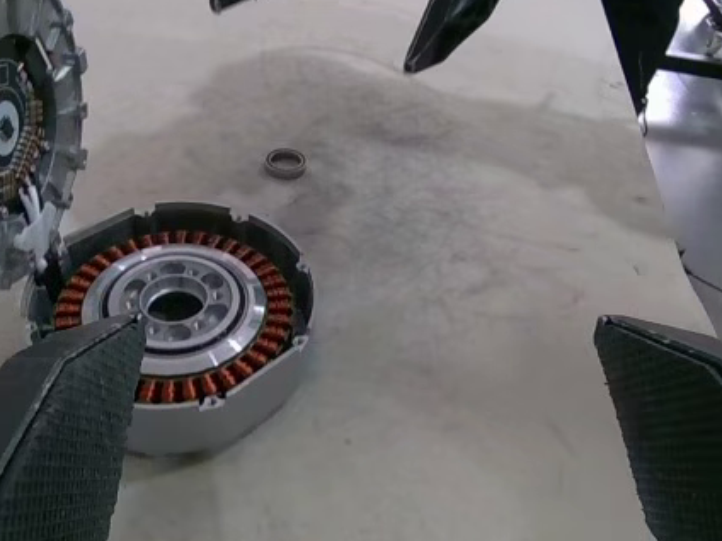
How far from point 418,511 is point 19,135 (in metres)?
0.150

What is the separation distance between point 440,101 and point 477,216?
0.101m

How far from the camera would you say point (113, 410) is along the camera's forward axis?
0.292 feet

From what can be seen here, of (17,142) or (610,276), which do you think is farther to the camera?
(610,276)

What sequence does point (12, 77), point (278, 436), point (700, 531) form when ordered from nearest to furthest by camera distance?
1. point (700, 531)
2. point (12, 77)
3. point (278, 436)

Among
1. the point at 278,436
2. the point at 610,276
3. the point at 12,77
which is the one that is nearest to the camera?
the point at 12,77

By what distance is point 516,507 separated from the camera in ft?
0.640

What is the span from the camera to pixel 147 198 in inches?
10.90

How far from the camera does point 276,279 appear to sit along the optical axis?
0.712ft

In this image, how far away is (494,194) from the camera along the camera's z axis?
0.312m

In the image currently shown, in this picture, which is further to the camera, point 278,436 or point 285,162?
point 285,162

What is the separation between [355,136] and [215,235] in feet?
0.413

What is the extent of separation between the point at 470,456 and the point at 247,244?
4.01 inches

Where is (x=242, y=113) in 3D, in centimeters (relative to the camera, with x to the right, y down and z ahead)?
(-6.0, -7.9, 33.5)

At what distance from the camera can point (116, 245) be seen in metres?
0.218

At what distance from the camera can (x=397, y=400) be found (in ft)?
0.714

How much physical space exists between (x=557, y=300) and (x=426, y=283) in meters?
0.051

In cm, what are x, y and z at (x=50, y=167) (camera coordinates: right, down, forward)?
(-9.0, -3.0, 18.9)

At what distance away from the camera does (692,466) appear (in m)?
0.082

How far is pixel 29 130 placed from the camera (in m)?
0.178

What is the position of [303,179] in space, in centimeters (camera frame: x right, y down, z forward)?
(-2.6, -4.1, 30.1)

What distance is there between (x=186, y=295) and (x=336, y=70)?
21.4 centimetres

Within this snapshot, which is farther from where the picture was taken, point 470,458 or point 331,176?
point 331,176
